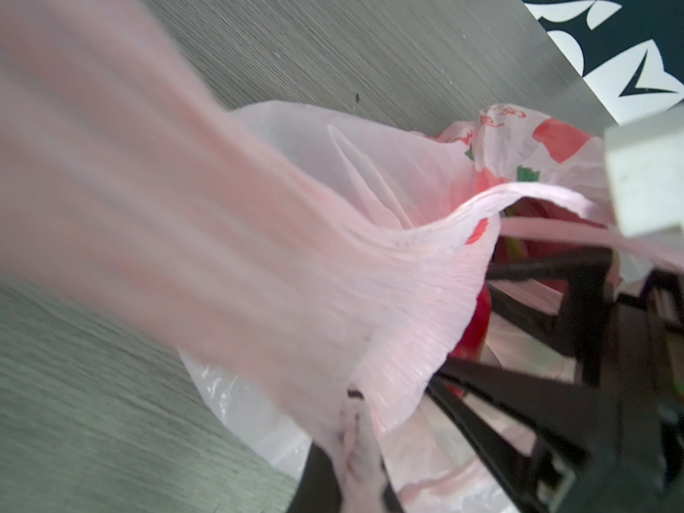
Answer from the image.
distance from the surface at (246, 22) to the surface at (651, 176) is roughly 256 mm
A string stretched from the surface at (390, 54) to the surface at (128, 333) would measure 300 mm.
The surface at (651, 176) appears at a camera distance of 82 mm.
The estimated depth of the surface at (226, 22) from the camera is 211 mm.
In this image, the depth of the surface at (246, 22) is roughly 218 mm.
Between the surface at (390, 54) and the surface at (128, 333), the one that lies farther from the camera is the surface at (390, 54).
